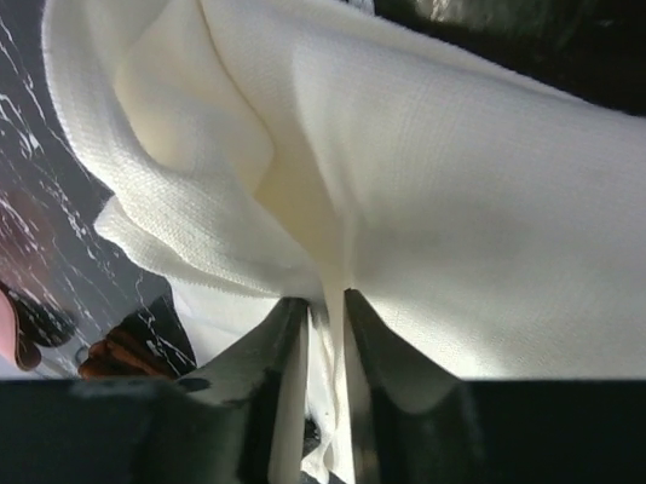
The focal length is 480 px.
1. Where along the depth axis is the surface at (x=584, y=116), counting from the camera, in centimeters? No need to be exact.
Around 9 centimeters.
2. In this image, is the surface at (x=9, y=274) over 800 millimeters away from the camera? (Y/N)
N.
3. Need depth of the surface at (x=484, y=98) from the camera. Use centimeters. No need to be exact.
Around 10 centimeters.
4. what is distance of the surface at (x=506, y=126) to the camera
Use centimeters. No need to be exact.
Around 10 centimeters.
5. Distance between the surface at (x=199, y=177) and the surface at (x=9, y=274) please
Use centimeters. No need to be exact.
Around 45 centimeters.
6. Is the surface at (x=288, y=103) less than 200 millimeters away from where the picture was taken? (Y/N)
Y.
